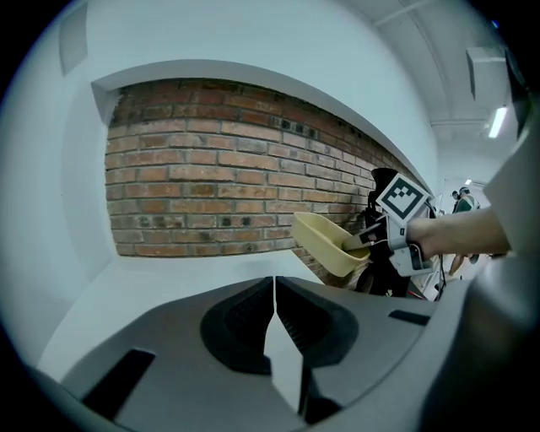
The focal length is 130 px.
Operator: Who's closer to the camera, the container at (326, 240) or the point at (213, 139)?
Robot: container at (326, 240)
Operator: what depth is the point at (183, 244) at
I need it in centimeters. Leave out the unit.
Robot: 43.3
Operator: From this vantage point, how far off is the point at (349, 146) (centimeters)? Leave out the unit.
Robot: 60.7
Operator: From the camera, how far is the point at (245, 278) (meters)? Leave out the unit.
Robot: 0.393
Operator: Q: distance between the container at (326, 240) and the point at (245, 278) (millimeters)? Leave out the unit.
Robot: 308
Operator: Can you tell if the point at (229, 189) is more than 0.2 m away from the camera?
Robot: yes
